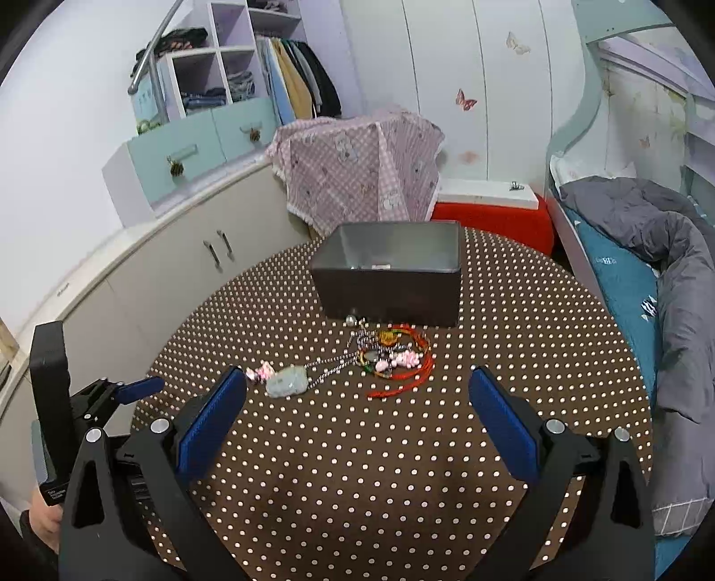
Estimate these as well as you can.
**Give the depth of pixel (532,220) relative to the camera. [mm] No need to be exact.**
Pixel (532,220) has a depth from the camera of 1152 mm.

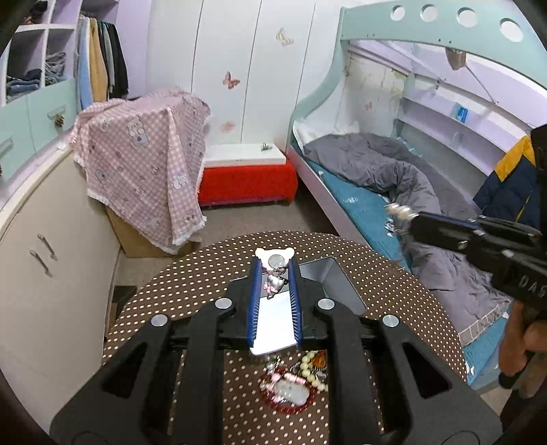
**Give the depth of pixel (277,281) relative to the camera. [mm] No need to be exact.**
Pixel (277,281) has a depth from the camera of 117 mm.

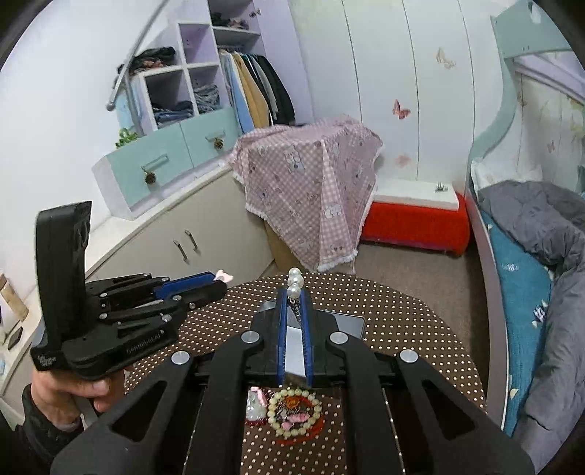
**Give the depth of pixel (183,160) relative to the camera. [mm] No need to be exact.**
Pixel (183,160) has a depth from the camera of 889 mm.

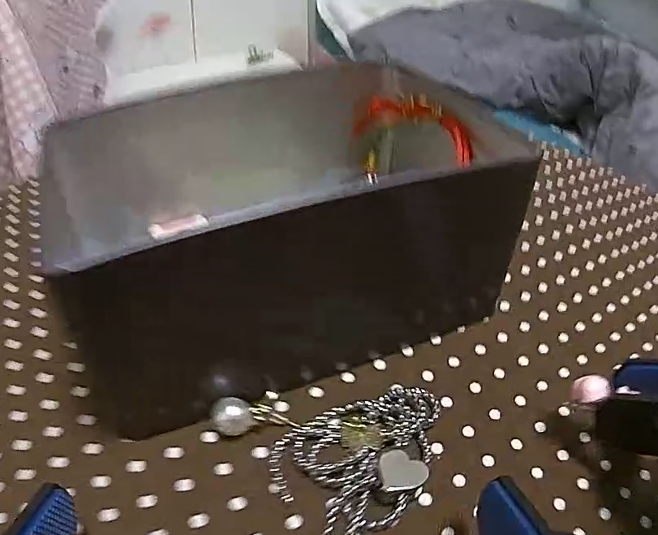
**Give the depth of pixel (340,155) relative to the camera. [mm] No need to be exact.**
Pixel (340,155) has a depth from the camera of 221 mm.

